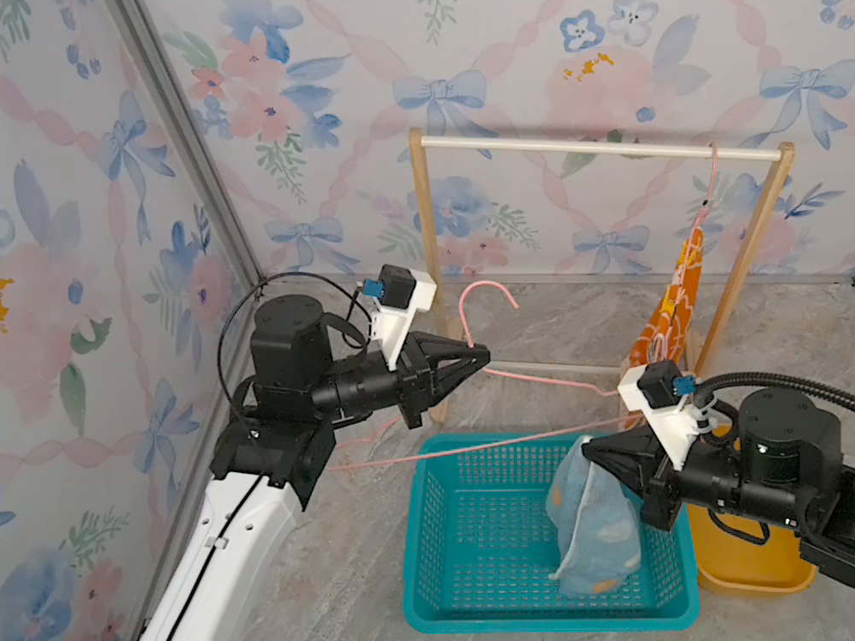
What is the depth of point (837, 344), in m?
1.15
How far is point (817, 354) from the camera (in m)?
1.13
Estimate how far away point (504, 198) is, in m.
1.13
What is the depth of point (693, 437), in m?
0.59
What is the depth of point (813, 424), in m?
0.47
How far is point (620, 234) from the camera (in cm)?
120.0
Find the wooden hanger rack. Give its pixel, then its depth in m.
(424, 176), 0.780 m
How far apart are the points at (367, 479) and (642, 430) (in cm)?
52.5
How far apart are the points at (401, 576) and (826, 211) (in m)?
0.94
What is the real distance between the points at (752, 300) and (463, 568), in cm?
72.9
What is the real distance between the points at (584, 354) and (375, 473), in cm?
40.6
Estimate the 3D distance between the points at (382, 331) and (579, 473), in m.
0.25
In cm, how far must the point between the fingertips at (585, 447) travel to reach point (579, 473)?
3.8
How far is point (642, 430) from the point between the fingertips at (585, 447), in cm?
6.6
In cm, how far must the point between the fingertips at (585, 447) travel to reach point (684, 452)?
10.6
